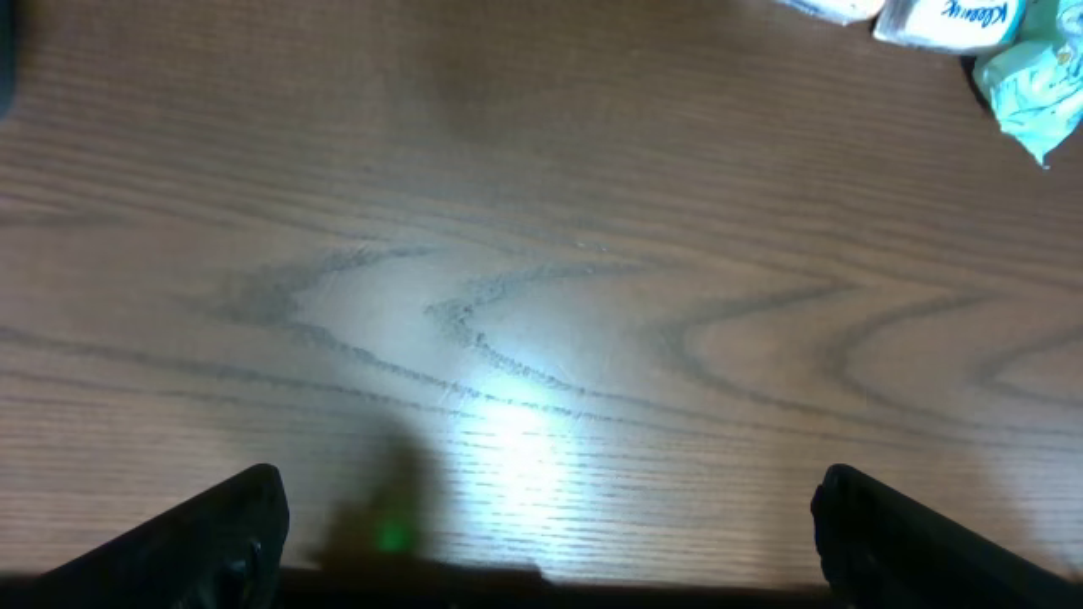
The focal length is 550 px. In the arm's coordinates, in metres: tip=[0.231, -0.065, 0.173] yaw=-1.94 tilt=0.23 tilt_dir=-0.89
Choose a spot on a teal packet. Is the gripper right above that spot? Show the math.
Teal packet: at (1028, 78)
Where the gripper would land: (500, 277)
Gap right in the picture ≈ 0.232 m
Gap up in the picture ≈ 0.094 m
Picture right, in the arm's axes = (cos(yaw), sin(yaw)) = (cos(-1.94), sin(-1.94)) = (-0.361, -0.933)
Picture up, in the arm's axes = (-sin(yaw), cos(yaw)) = (0.933, -0.361)
Move = gap right × picture right + gap up × picture up = 0.232 × (-0.361, -0.933) + 0.094 × (0.933, -0.361) = (0.004, -0.250) m
Target = tip + move = (0.231, -0.065) + (0.004, -0.250) = (0.235, -0.315) m
Length of the move = √(0.004² + (-0.250)²) = 0.250 m
Lined up (within 0.02 m)? 0.250 ≥ 0.02, so no
